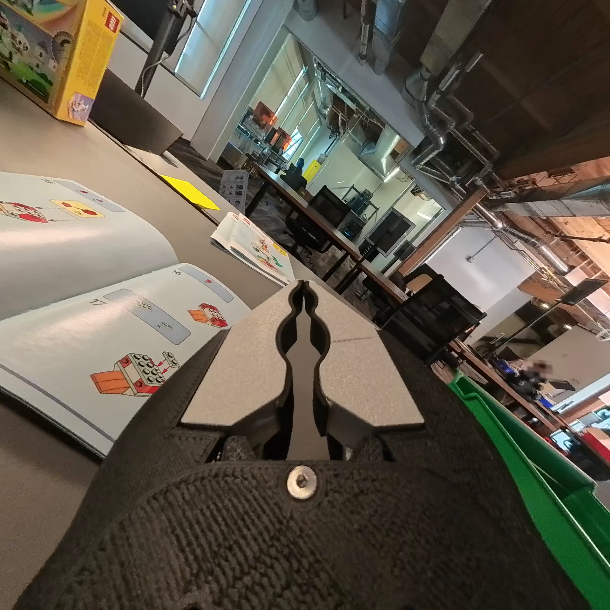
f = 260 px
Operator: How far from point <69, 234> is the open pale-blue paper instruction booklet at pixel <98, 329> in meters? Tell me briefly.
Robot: Roughly 0.08 meters.
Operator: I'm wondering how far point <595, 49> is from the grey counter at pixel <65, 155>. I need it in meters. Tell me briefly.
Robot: Close to 4.20 meters.
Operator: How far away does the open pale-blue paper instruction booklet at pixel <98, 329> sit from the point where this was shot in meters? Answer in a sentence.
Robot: Its depth is about 0.14 meters.
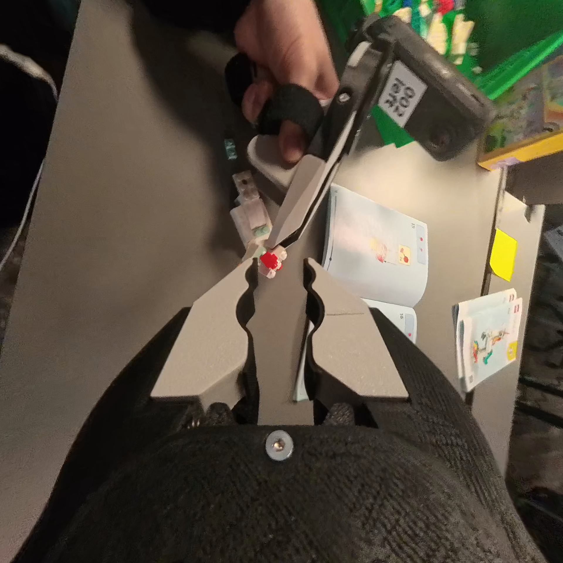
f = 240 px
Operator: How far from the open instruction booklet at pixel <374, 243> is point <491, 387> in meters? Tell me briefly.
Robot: Roughly 0.39 meters.
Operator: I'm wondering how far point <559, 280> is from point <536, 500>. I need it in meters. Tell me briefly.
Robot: Close to 1.96 meters.
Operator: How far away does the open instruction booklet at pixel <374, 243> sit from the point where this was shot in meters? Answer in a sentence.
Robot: Its depth is about 0.29 meters.
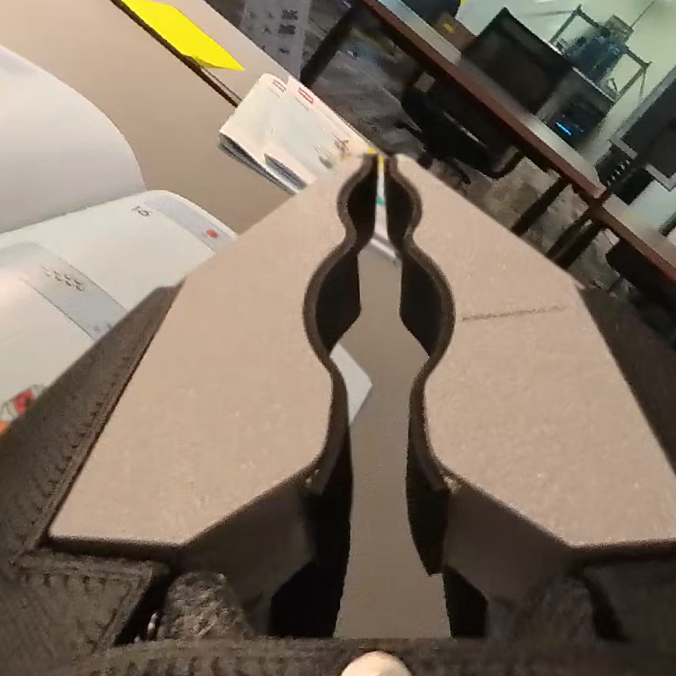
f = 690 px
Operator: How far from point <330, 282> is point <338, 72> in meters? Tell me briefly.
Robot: Roughly 4.68 meters.
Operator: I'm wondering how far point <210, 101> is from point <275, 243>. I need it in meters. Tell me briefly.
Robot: Close to 0.34 meters.
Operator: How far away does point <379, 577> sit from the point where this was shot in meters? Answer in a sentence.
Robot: Its depth is about 0.22 meters.
